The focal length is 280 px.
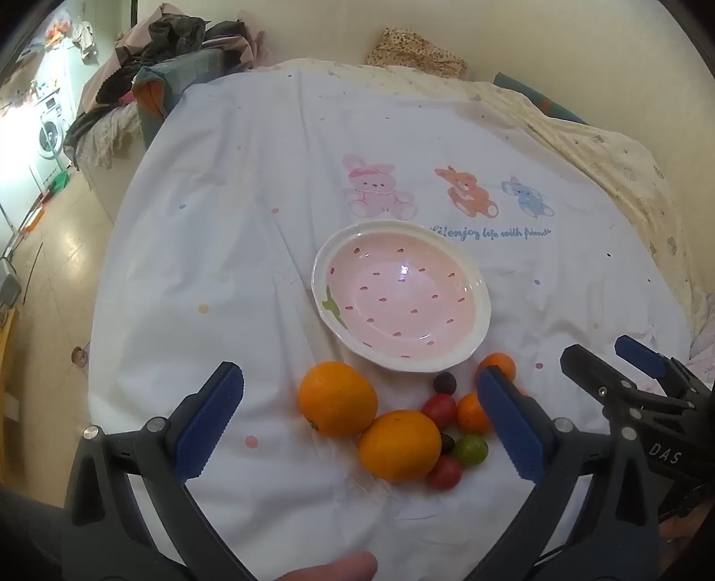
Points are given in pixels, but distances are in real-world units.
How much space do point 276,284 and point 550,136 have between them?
1.006m

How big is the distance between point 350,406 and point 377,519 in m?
0.098

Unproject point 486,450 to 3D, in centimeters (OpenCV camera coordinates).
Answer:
(11.0, 14.1, 18.8)

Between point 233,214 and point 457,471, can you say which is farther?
point 233,214

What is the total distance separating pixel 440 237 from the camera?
0.341 m

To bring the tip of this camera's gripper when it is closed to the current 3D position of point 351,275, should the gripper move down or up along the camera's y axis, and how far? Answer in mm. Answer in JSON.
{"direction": "up", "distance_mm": 47}

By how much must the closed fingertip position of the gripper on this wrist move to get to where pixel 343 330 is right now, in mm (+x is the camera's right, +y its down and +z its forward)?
(-14, 4, 115)

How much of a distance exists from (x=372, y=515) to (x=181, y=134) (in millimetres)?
531

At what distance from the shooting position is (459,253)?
13.08 inches

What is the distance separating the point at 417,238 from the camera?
0.345 metres

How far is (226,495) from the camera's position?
5.49 inches

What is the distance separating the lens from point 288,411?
0.655 feet

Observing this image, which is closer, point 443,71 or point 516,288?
point 516,288

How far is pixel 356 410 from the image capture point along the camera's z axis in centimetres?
17.8

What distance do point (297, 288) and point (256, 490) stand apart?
0.192 metres

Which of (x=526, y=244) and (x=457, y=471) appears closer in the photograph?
(x=457, y=471)

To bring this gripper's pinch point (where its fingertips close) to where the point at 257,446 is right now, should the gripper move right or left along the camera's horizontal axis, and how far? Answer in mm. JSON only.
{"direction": "left", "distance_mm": 76}

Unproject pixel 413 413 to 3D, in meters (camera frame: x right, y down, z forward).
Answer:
(0.043, 0.099, 0.197)

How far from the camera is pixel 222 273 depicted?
0.838ft

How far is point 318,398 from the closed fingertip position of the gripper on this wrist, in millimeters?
71

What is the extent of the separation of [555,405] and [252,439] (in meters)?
0.305

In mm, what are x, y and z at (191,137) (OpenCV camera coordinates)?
(-268, -239, 335)

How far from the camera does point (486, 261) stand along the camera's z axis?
0.353 m

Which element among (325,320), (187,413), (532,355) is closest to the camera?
(187,413)

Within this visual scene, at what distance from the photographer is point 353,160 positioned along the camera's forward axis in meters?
0.444

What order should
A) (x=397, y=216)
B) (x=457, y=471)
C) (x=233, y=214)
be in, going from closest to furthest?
(x=457, y=471) < (x=233, y=214) < (x=397, y=216)

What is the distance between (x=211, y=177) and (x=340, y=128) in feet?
0.933
